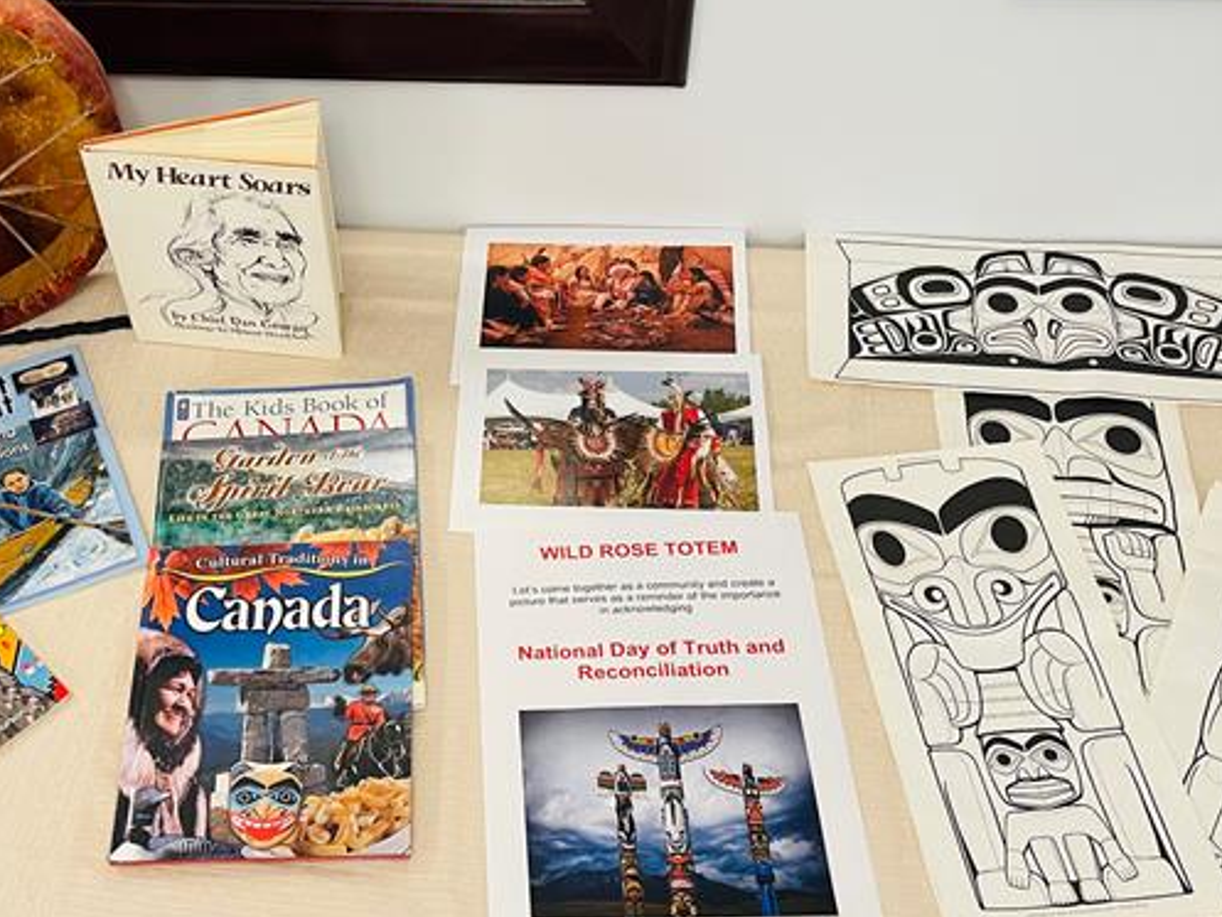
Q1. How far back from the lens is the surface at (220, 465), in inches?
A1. 51.6 inches

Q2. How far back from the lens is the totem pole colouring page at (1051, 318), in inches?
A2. 54.4 inches

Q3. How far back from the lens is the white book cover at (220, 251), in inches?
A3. 52.1 inches

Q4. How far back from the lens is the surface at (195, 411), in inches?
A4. 53.0 inches

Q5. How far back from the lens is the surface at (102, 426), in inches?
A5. 52.8 inches

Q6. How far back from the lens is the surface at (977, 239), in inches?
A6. 57.2 inches

